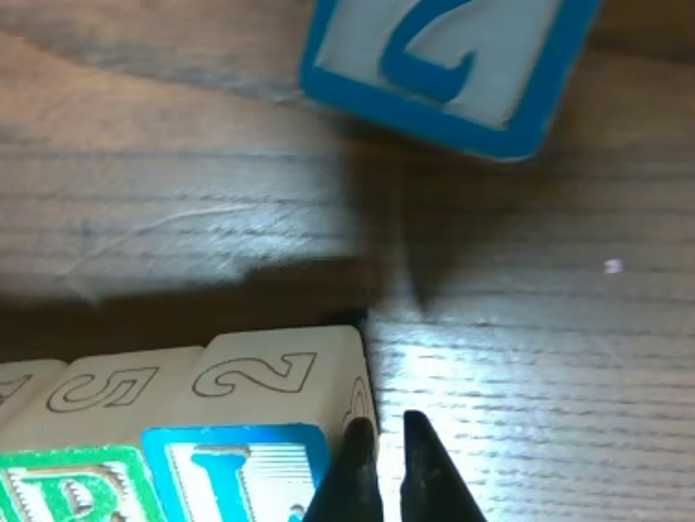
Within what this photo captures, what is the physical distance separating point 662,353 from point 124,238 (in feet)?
0.339

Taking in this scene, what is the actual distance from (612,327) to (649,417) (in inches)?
0.84

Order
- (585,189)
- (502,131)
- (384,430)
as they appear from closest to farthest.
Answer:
(502,131)
(585,189)
(384,430)

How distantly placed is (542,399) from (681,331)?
0.093 ft

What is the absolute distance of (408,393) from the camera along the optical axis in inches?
4.69

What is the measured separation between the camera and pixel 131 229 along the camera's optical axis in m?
0.114

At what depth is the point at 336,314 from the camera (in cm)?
11.5

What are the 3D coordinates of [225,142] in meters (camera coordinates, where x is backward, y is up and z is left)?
(-0.105, 0.021, 0.021)

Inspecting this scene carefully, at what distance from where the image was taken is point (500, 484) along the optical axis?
0.408 ft

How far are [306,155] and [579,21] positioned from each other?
0.172ft

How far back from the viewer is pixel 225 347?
11.4 centimetres

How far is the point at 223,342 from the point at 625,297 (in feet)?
0.247

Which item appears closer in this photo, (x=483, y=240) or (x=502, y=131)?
(x=502, y=131)

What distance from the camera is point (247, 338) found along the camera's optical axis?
116 millimetres

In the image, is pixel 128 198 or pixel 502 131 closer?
pixel 502 131

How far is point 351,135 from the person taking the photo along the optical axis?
102 mm

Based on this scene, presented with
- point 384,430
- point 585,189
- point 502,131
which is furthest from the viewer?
point 384,430

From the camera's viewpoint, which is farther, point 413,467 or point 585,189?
point 585,189

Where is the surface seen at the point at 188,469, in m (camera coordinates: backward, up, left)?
(-0.093, -0.032, 0.024)

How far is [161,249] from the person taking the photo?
0.378 ft

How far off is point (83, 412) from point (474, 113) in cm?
8.2

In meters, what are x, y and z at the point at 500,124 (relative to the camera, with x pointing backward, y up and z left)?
(-0.069, 0.016, -0.018)

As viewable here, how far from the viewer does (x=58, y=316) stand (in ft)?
0.407
